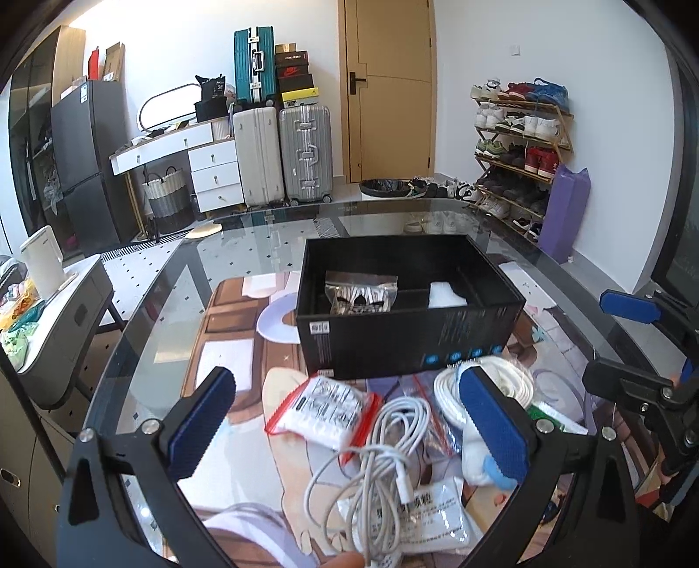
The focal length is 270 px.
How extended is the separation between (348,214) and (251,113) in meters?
1.446

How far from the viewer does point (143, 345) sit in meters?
0.245

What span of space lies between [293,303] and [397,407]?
0.168m

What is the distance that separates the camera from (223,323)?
0.272m

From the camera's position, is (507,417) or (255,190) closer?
(507,417)

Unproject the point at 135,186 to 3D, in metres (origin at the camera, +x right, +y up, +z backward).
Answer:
(-1.709, 0.836, -1.531)

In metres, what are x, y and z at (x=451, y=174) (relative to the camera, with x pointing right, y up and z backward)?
(0.970, 1.098, -2.239)

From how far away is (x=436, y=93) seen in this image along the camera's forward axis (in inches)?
77.89

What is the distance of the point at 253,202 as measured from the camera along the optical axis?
5.781 ft

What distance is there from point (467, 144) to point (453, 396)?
236.6cm

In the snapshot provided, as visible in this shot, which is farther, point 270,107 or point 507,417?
point 270,107

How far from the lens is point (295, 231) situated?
472 mm

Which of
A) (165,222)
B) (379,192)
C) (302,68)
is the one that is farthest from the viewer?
(165,222)

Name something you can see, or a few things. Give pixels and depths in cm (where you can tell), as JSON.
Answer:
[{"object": "coiled white rope", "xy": [511, 385]}, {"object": "red-edged zip bag", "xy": [323, 409], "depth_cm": 16.9}, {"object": "silver packet", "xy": [361, 293], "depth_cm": 27.0}, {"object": "shoe rack", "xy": [520, 144], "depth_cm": 126.7}, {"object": "black open box", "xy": [411, 341], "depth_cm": 19.1}, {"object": "glass table", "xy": [175, 306]}]

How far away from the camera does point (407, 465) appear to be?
0.128m

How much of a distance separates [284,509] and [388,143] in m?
2.603

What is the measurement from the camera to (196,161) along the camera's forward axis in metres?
1.469

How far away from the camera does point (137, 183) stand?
5.057ft
